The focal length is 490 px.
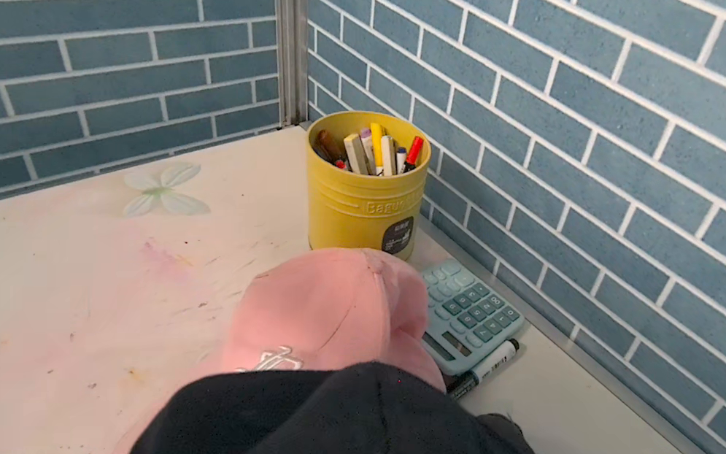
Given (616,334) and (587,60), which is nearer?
(587,60)

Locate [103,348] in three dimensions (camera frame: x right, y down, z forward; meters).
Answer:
(-0.220, 0.100, 0.499)

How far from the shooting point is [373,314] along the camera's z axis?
38.9 cm

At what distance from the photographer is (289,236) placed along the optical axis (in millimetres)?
622

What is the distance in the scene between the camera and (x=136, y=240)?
1.986 ft

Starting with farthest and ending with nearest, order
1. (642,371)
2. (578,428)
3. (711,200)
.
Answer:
(642,371)
(578,428)
(711,200)

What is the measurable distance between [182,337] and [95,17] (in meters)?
0.383

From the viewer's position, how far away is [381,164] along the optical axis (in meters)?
0.525

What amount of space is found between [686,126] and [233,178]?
0.544m

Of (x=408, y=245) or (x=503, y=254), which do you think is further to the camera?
(x=503, y=254)

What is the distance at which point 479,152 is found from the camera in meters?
0.567

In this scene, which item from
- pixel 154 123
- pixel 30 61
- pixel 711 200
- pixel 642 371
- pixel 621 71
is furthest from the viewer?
pixel 154 123

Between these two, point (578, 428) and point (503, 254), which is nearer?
point (578, 428)

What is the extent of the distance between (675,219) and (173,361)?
0.468 m

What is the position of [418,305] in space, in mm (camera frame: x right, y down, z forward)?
(52, 65, 436)

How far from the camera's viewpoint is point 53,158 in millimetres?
714

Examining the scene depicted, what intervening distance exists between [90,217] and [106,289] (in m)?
0.115

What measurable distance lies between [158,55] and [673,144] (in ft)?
2.093

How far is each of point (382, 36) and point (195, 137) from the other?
1.076ft

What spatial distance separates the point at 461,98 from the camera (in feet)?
1.847

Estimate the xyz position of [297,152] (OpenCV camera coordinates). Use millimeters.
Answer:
(-86, -100, 752)

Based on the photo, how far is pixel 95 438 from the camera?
17.16 inches

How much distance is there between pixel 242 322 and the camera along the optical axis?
421 mm
